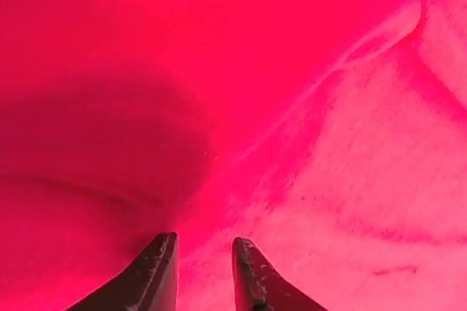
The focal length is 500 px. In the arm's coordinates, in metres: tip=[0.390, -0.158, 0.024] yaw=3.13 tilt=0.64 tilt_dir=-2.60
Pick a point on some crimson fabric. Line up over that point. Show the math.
Crimson fabric: at (350, 72)
Where the gripper would land: (188, 233)
Offset right in the image ≈ 0.059 m
Offset up in the image ≈ 0.043 m
Image right, in the arm's axes = (cos(yaw), sin(yaw)) = (cos(3.13), sin(3.13)) = (-1.000, 0.012)
Image up, in the arm's axes = (-sin(yaw), cos(yaw)) = (-0.012, -1.000)
Move = offset right · image right + offset up · image up = 0.059 · (-1.000, 0.012) + 0.043 · (-0.012, -1.000) = (-0.060, -0.042) m
Target = tip + move = (0.390, -0.158) + (-0.060, -0.042) = (0.330, -0.200) m
Length of the move = √((-0.060)² + (-0.042)²) = 0.073 m
Already lined up (within 0.02 m)? 0.073 ≥ 0.02, so no
